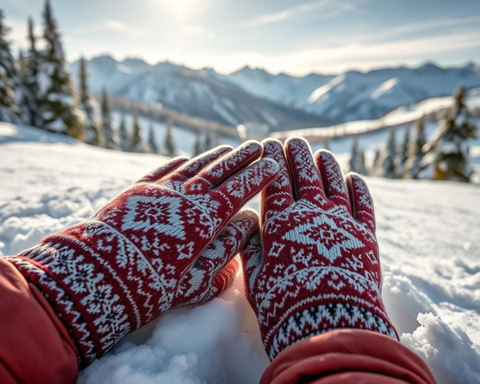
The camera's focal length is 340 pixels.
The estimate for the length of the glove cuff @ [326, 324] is 84 mm.
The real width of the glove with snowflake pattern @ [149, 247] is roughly 95 mm.
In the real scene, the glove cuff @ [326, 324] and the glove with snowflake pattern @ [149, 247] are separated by 135 mm, point to point.
